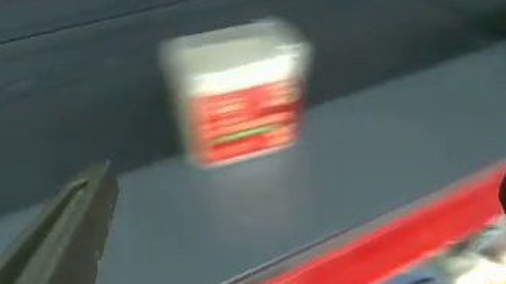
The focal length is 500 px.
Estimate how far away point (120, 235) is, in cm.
34.9
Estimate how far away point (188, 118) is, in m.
0.374
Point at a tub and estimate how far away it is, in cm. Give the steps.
Location: (237, 93)
Opposite edges: (230, 27), (258, 156)
Size in the image = sqrt((258 - 230)^2 + (156 - 27)^2) = 132 px
Actual size ≈ 10.0 cm
Distance from the camera = focal length * actual size / size in the image = 500 * 10.0 / 132 = 37.9 cm
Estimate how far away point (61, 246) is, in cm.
9.7
